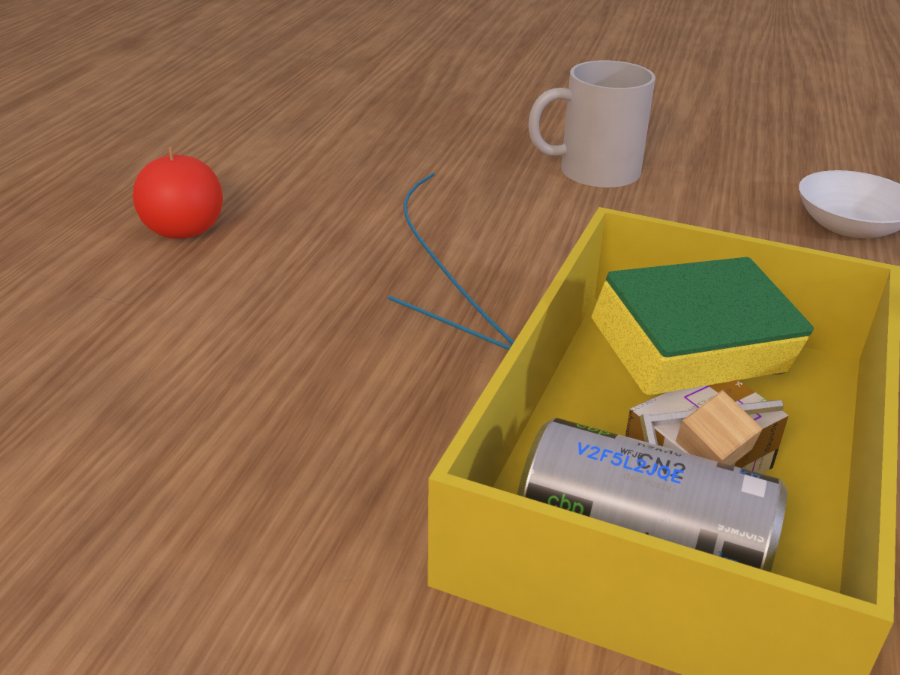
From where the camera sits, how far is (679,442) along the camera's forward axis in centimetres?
48.6

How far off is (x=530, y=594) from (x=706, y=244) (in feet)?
0.979

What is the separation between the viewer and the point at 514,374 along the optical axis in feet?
1.641

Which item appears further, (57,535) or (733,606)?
(57,535)

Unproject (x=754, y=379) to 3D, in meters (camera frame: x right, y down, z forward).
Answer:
(0.202, 0.028, 0.604)

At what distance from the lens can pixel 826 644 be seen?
0.378 metres

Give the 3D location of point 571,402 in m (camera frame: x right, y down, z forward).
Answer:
(0.077, 0.041, 0.581)

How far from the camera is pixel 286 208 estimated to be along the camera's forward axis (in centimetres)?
79.9

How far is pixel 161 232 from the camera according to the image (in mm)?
728

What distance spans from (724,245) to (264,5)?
0.929 meters

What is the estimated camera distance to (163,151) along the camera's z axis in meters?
0.893

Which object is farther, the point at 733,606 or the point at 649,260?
the point at 649,260

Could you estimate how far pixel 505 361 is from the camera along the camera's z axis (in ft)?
1.624

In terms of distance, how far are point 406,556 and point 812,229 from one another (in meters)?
0.500

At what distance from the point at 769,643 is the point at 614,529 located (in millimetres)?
81

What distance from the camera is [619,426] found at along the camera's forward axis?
56.3cm

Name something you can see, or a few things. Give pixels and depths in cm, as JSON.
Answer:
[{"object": "can", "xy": [657, 491], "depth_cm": 42.9}]

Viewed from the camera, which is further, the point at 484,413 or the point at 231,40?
the point at 231,40
